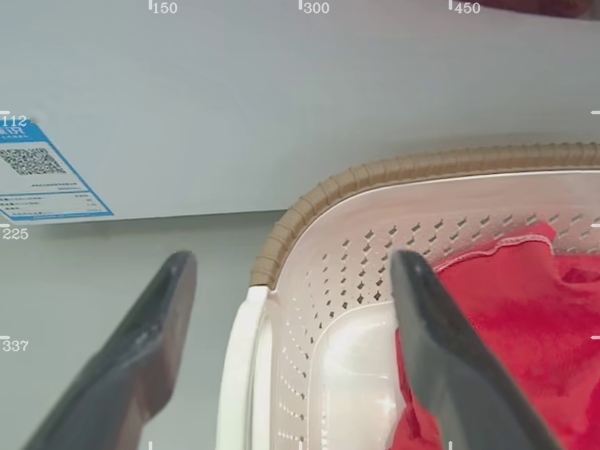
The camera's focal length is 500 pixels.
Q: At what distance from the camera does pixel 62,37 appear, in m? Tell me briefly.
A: Maybe 0.204m.
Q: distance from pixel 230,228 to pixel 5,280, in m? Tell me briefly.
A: That's roughly 0.168m.
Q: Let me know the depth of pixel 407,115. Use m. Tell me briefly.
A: 0.254m.
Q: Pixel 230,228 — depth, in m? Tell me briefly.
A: Approximately 0.368m.
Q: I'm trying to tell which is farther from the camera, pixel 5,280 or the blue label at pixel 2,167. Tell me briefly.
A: Pixel 5,280 is the farther one.
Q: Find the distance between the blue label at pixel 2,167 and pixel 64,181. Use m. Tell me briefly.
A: Approximately 0.036m.
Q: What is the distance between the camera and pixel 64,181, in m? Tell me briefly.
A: Close to 0.310m.
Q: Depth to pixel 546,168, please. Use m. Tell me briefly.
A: It's about 0.238m away.
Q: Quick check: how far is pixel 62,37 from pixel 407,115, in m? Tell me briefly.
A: Around 0.163m.
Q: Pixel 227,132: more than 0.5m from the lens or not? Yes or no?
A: No
